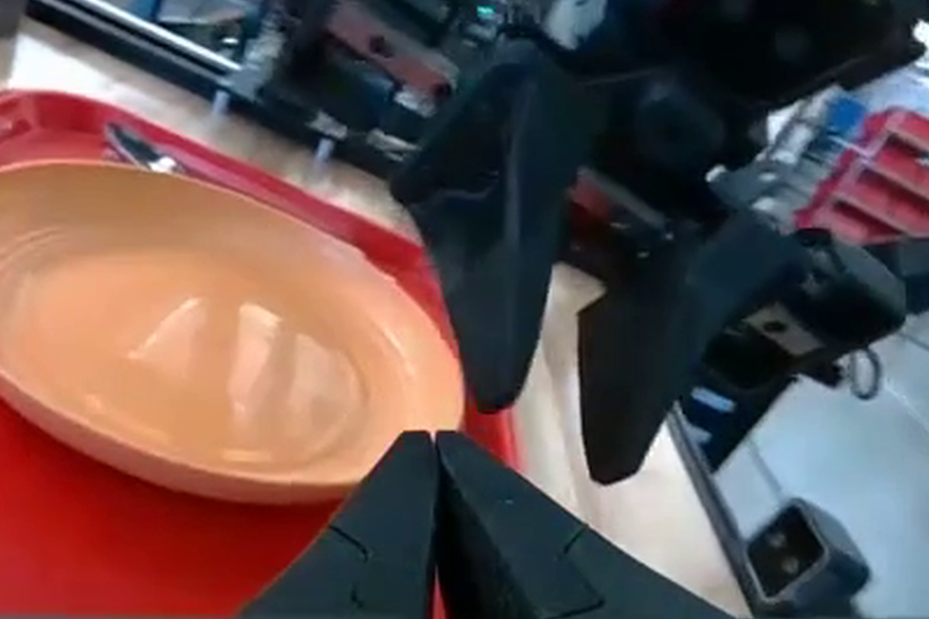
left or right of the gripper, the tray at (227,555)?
left
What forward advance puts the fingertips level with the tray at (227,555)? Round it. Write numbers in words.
twelve centimetres
